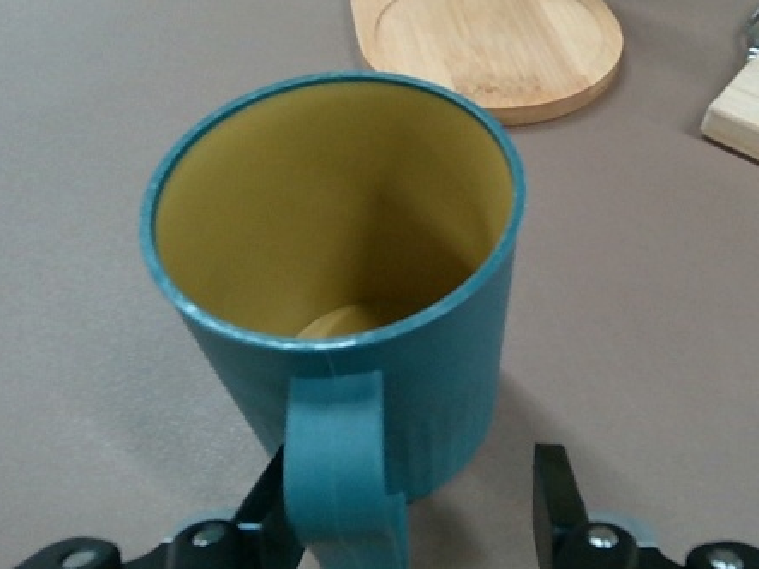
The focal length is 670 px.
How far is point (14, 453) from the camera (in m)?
0.203
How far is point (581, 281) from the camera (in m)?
0.250
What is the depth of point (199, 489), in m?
0.197
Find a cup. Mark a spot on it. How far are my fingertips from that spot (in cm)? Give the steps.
Where the fingertips would meet: pixel (421, 501), depth ≈ 16.4 cm
Cup: pixel (329, 225), depth ≈ 18.2 cm
Forward = object depth - fingertip depth = 18.2 - 16.4 = 1.8 cm
Right of the fingertips ≈ -2.6 cm
Down from the fingertips ≈ -6.9 cm
Straight-line distance = √(forward² + right² + down²) = √(1.8² + (-2.6)² + (-6.9)²) = 7.6 cm
